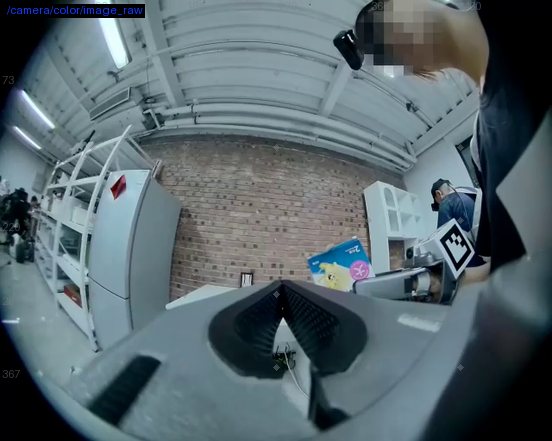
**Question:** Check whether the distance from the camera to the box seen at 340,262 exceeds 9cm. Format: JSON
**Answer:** {"value": true}

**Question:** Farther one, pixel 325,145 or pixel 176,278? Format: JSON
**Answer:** {"value": "pixel 325,145"}

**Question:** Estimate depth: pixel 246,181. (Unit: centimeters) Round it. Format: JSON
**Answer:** {"value_cm": 135}

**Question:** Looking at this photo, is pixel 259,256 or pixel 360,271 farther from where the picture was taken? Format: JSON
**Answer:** {"value": "pixel 259,256"}

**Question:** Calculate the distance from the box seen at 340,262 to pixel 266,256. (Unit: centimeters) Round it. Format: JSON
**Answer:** {"value_cm": 107}

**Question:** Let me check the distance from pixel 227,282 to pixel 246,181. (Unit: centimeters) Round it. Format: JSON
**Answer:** {"value_cm": 102}

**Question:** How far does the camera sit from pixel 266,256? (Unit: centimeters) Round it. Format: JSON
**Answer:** {"value_cm": 119}

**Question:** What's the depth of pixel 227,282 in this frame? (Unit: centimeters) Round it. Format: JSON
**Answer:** {"value_cm": 108}

